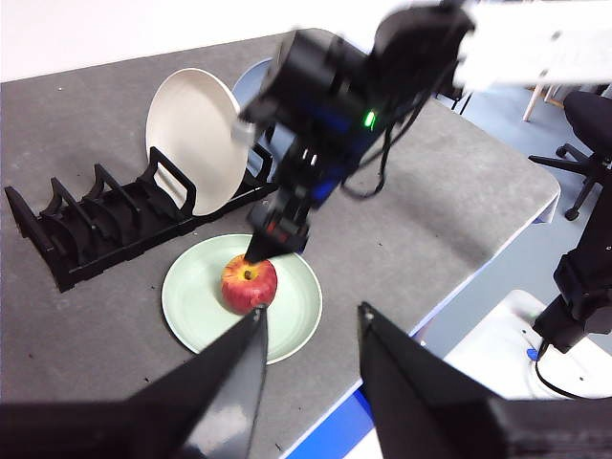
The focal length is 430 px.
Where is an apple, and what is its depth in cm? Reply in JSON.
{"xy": [250, 284], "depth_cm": 51.9}
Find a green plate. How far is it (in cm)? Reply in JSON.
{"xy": [198, 317], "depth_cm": 53.7}
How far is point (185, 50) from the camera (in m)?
0.985
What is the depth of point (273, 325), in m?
0.547
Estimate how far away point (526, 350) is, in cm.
61.0
